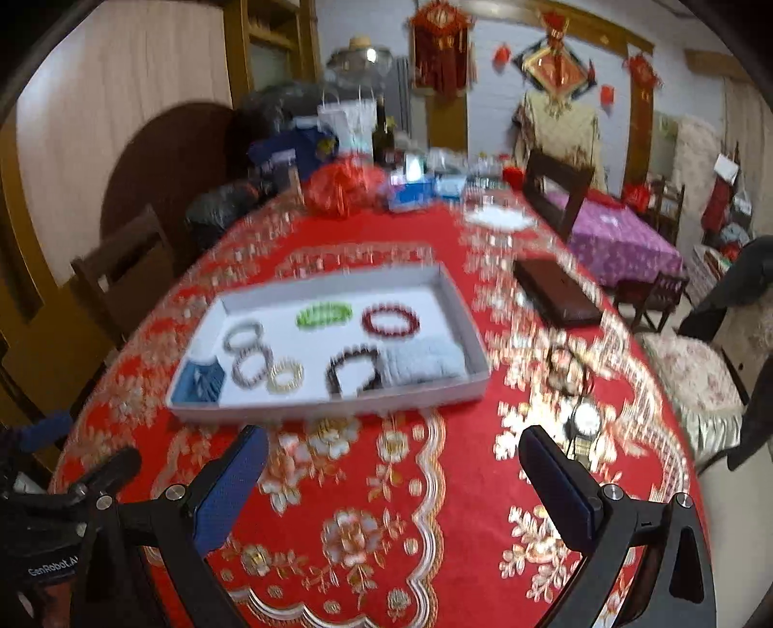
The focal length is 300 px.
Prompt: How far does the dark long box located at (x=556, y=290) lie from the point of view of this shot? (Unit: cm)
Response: About 37.4 cm.

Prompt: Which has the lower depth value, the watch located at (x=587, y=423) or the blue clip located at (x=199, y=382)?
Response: The watch.

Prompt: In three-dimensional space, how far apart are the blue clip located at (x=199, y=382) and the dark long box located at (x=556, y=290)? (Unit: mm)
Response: About 479 mm.

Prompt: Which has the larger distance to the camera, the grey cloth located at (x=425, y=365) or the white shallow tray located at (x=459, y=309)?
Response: The white shallow tray.

